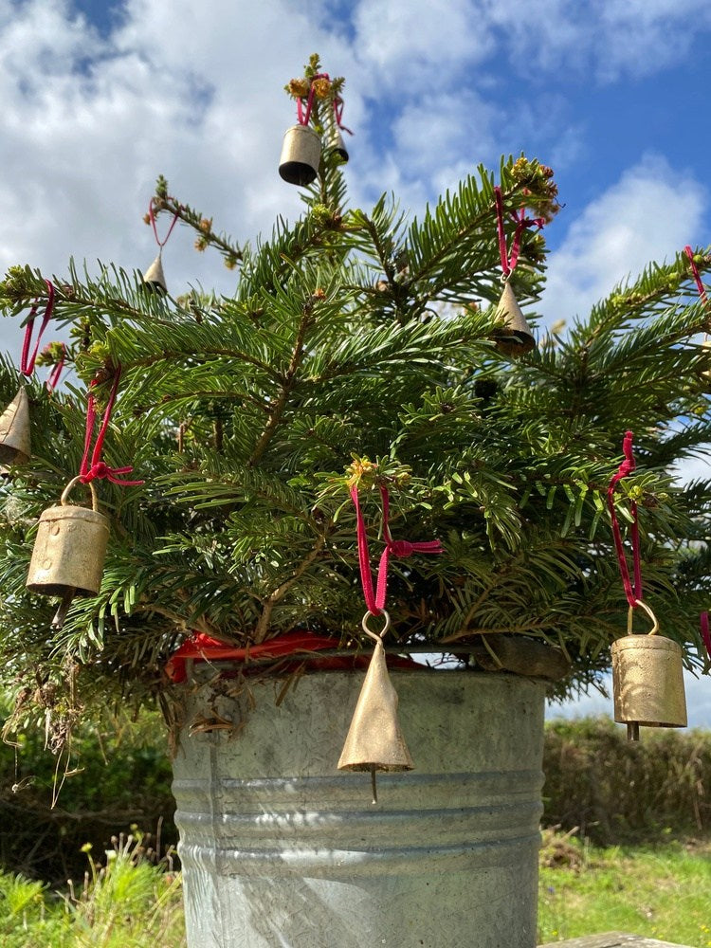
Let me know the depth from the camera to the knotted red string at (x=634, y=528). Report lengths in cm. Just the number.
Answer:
68.8
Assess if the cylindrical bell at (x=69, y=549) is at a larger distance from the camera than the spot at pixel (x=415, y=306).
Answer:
no
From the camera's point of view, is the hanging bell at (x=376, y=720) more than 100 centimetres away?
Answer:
no
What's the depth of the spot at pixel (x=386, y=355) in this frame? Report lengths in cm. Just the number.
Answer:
71.4
